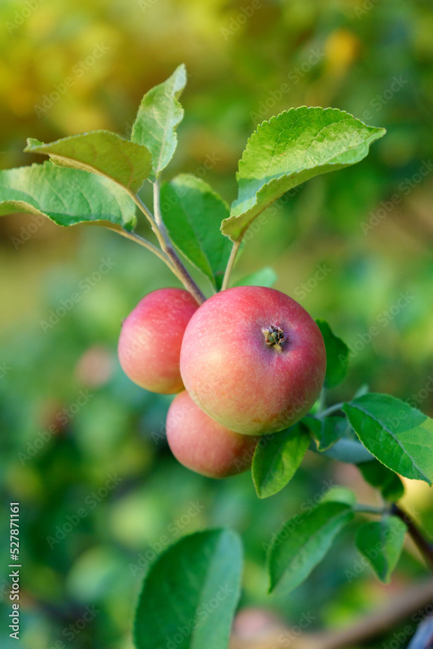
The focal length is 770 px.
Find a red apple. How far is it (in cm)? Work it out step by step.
Pixel: (253, 359)
Edge pixels: (211, 296), (295, 421)
Apparent size = sqrt((295 - 211)^2 + (421 - 296)^2) = 151 px
Real size: about 6.7 cm
Depth = focal length * real size / apparent size = 770 * 6.7 / 151 = 34.2 cm
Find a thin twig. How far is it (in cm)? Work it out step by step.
Pixel: (169, 246)
Edge pixels: (154, 183), (199, 304)
Apparent size = sqrt((199 - 154)^2 + (304 - 183)^2) = 129 px
Real size: about 6.4 cm
Depth = focal length * real size / apparent size = 770 * 6.4 / 129 = 38.2 cm
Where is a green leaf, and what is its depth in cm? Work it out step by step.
Pixel: (294, 158)
Edge pixels: (221, 226), (354, 117)
Apparent size = sqrt((354 - 221)^2 + (226 - 117)^2) = 172 px
Real size: about 7.8 cm
Depth = focal length * real size / apparent size = 770 * 7.8 / 172 = 34.9 cm
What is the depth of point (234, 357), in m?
0.342
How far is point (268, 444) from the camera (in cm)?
37.5
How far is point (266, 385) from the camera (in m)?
0.341
